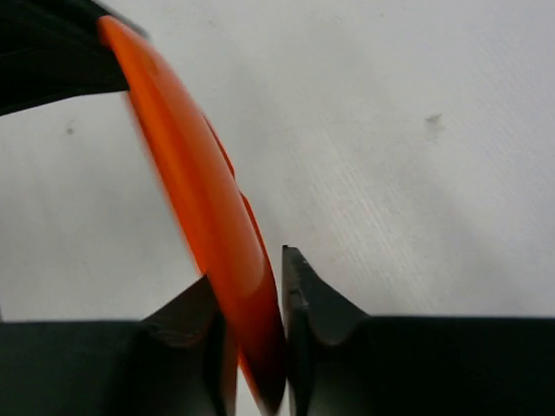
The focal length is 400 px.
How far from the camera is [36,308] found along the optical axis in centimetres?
37.1

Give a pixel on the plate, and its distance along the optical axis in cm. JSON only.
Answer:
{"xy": [197, 191], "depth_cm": 9.5}

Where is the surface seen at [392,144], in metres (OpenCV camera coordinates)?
(0.092, -0.051, 0.320)

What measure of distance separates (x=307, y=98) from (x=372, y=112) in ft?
0.19

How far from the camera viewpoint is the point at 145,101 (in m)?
0.10

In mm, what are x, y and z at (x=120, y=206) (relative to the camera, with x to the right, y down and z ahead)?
(-150, -2, 371)

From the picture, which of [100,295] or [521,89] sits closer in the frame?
[521,89]

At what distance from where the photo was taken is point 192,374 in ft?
0.22

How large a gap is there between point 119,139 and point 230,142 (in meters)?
0.12

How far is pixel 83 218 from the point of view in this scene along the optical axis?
0.38 meters

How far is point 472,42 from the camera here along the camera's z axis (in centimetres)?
32.0

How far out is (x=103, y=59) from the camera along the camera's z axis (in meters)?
0.14

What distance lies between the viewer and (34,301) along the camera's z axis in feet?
1.23

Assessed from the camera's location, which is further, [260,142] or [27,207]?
[27,207]

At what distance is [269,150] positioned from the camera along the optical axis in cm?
34.5

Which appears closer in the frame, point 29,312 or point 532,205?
point 532,205

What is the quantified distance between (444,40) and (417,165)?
110mm

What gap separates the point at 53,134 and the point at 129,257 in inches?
6.73
